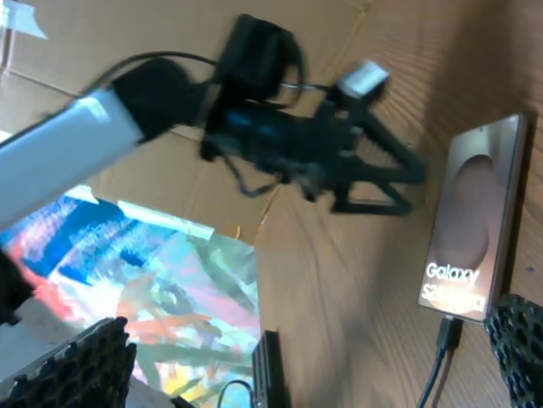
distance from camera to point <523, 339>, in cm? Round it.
8 cm.
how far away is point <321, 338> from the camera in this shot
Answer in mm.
462 mm.
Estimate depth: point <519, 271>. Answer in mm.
238 mm.
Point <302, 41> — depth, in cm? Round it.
73 cm.
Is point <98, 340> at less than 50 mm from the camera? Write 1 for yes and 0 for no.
0
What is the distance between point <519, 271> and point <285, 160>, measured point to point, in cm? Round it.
19 cm.
